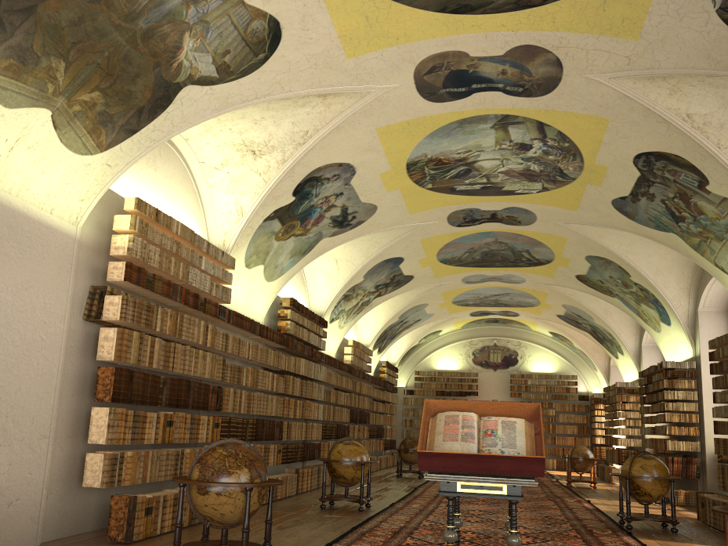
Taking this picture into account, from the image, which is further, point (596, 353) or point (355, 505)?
point (596, 353)

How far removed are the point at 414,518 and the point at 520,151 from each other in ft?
25.3

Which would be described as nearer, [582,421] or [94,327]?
[94,327]

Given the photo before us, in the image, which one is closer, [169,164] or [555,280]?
[169,164]

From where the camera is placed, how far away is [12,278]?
27.1 ft

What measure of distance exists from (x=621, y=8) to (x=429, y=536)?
8155 mm

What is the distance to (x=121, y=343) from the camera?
9659mm

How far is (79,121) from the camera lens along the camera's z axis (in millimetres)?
8753

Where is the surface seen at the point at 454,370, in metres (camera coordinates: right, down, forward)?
(4.92, 5.35, 37.87)

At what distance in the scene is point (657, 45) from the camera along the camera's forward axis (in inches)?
391

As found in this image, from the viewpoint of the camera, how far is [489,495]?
22.9ft

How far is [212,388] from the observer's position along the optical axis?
41.7ft

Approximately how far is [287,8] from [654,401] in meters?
16.4

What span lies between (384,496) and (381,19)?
11730 mm

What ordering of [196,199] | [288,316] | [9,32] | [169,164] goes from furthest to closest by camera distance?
[288,316], [196,199], [169,164], [9,32]

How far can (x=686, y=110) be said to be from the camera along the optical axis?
11.4 meters

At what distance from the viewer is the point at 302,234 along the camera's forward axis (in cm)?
1624

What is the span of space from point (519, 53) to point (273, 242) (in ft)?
22.6

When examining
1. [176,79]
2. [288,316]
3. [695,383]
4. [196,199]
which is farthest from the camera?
[695,383]

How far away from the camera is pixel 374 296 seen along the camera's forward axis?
24.4 metres

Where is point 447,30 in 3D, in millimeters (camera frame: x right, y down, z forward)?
(1234, -3600, 10412)

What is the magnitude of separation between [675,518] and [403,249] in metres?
10.9

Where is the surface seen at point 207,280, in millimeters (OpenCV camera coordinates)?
(-2820, 128, 12474)
